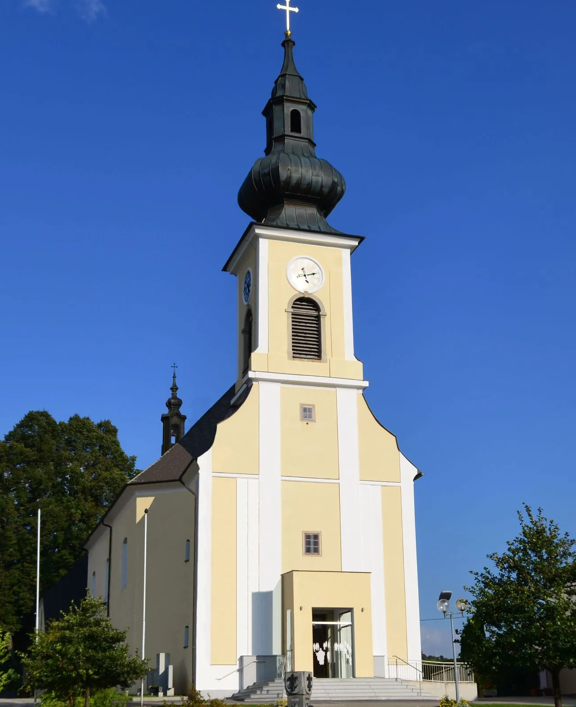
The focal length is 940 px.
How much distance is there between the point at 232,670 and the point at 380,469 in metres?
8.98

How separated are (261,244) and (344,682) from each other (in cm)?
1649

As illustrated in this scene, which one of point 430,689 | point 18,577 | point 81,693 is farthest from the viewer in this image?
point 18,577

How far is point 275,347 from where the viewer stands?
3516 cm

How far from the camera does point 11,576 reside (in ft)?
159

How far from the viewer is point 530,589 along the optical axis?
1911cm

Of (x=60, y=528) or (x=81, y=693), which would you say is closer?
(x=81, y=693)

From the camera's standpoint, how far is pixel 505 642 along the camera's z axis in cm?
1879

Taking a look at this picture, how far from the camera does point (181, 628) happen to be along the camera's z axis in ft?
107

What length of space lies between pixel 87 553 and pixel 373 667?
2540cm

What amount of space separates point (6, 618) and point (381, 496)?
77.3 ft

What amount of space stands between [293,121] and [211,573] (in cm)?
1918

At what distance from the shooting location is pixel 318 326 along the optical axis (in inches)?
1421

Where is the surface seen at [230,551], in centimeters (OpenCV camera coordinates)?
(-192, 666, 3146)

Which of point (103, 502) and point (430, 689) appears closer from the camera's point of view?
point (430, 689)

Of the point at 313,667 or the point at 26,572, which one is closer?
the point at 313,667

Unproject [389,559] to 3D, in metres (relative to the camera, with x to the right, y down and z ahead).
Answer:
(3.60, 7.28, 33.14)

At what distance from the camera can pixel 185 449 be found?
1558 inches

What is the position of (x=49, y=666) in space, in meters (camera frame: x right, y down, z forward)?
(-5.06, 6.64, 19.75)

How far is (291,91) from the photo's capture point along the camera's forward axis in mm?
39736

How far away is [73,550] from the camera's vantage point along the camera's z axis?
5200cm

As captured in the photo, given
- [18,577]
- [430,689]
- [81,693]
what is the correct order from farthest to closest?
[18,577], [430,689], [81,693]

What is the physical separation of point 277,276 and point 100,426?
24226 millimetres
